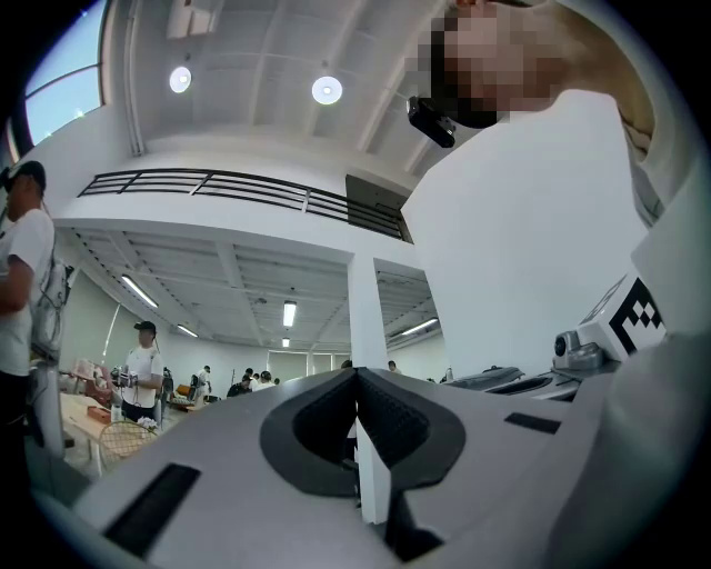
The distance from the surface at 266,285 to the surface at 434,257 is 2.54 m.
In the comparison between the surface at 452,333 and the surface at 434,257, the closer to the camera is the surface at 452,333.
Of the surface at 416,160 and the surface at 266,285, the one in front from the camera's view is the surface at 266,285.
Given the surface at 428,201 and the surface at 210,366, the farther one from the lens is the surface at 210,366.
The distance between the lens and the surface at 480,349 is 1.28 m.
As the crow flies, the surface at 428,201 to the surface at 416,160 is 3.14 m.
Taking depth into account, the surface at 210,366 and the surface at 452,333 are 6.83 m apart.
